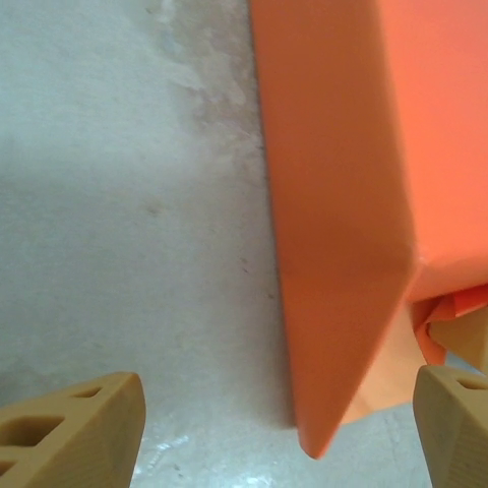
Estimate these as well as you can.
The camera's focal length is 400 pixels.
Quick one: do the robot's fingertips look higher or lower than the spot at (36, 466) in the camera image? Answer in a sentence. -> In the camera image, the robot's fingertips appear higher than the spot at (36, 466).
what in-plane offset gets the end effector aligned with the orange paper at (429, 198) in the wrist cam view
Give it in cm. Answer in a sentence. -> Move 4.6 centimetres right and 3.1 centimetres up to align with the orange paper at (429, 198).
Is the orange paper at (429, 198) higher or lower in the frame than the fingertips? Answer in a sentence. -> The orange paper at (429, 198) is higher in the frame.
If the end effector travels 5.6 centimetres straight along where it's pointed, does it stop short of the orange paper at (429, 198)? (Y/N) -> N.
